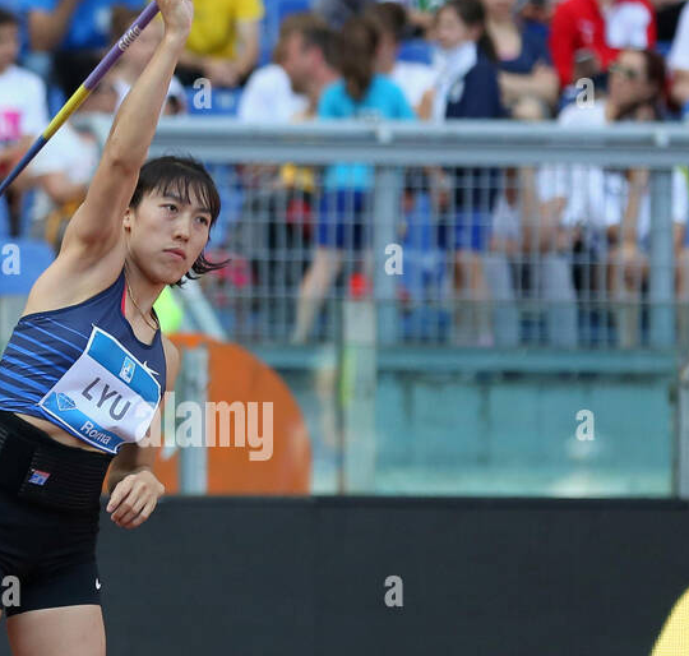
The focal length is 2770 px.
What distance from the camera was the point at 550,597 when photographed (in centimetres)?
1324

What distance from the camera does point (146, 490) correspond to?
714 centimetres

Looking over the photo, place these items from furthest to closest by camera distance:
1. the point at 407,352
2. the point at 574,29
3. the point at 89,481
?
the point at 574,29 → the point at 407,352 → the point at 89,481

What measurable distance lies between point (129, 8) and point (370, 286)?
352 cm

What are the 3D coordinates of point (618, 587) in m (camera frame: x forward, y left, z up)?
(13.24, -1.30, -1.24)

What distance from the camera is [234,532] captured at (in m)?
13.2

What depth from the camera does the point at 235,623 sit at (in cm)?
1316

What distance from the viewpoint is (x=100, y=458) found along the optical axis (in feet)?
23.5

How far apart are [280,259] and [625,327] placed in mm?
1653

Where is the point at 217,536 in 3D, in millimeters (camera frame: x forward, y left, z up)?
(13170, 604, -993)

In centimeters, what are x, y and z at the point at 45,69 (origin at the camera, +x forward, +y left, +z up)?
(1601, 172, 149)

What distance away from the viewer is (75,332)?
703 centimetres

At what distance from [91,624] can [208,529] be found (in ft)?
19.6

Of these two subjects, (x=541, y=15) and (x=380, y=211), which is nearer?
(x=380, y=211)

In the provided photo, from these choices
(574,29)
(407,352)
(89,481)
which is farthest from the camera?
(574,29)

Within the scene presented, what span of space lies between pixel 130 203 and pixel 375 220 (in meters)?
6.09

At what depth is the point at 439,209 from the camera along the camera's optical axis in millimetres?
13312

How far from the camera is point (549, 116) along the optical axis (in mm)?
15259

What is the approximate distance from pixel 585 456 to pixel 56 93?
412cm

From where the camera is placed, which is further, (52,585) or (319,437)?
(319,437)

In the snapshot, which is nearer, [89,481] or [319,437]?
[89,481]

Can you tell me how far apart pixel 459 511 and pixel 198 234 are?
6.34m

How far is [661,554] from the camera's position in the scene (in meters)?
13.2
